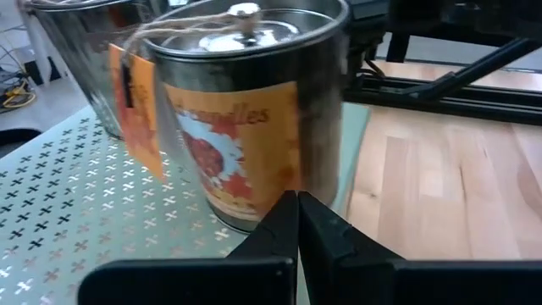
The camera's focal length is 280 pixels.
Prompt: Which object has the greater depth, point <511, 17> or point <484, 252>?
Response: Point <484, 252> is more distant.

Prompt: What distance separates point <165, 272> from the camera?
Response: 36 mm or so.

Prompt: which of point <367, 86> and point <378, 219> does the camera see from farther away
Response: Farther: point <367, 86>

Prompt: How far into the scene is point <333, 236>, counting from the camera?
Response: I'd say 69 mm.

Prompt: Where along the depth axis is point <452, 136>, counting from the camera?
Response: The camera is 412 mm from point <452, 136>.

